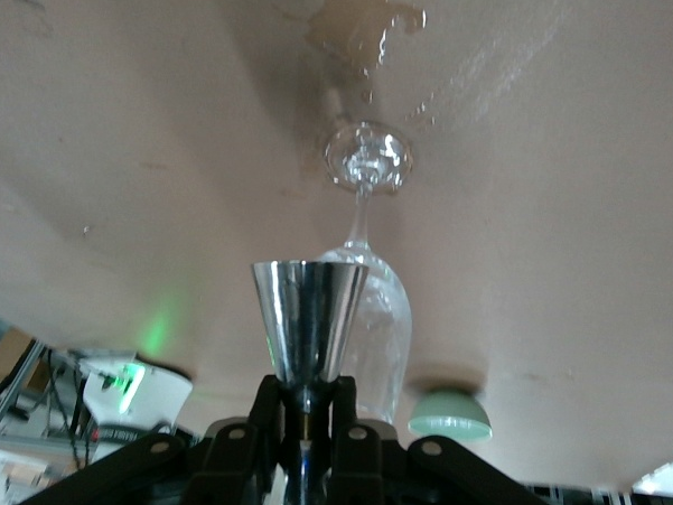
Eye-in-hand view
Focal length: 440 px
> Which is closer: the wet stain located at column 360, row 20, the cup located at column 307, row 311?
cup
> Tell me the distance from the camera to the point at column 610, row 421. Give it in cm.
72.9
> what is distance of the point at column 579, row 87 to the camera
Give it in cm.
26.6
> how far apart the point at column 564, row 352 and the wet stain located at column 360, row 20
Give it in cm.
48.4
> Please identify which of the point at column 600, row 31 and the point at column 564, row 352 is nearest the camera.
point at column 600, row 31
